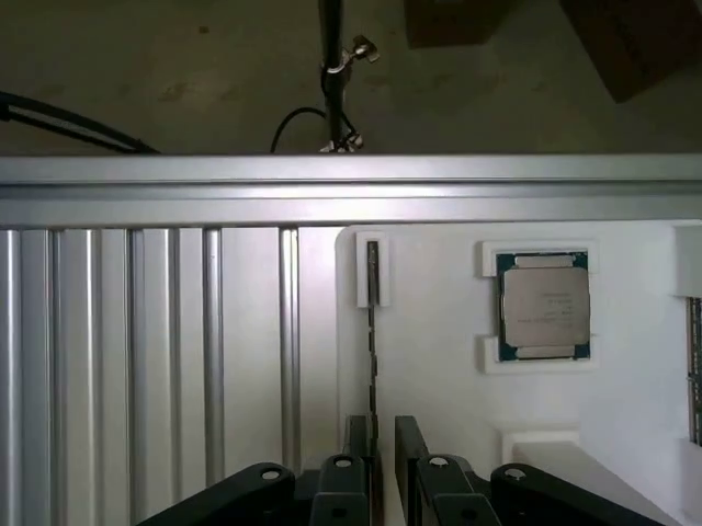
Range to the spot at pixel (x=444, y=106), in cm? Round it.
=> About 106 centimetres.
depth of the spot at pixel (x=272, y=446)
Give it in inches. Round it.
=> That's 9 inches.
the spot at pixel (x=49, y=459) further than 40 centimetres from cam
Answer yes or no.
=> No.
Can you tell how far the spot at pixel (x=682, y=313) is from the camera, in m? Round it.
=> I'd estimate 0.22 metres.
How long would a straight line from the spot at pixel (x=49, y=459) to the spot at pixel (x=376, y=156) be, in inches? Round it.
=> About 9 inches, straight-line.
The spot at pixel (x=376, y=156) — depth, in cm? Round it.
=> Looks like 22 centimetres.
